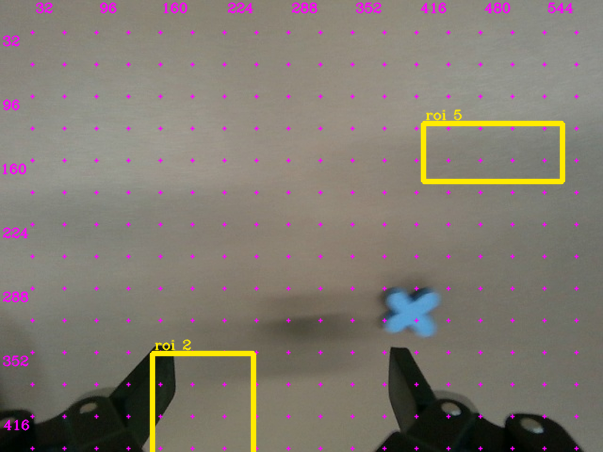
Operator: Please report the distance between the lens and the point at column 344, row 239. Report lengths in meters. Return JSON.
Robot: {"answer_m": 0.188}
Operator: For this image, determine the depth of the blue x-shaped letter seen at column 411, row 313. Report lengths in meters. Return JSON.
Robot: {"answer_m": 0.185}
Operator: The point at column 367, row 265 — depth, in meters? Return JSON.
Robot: {"answer_m": 0.190}
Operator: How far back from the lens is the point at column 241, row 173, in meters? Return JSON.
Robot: {"answer_m": 0.185}
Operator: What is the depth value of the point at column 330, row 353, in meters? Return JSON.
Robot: {"answer_m": 0.201}
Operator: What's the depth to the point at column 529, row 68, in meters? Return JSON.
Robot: {"answer_m": 0.166}
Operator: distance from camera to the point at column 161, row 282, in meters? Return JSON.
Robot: {"answer_m": 0.200}
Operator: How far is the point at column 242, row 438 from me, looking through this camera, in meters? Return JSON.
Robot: {"answer_m": 0.217}
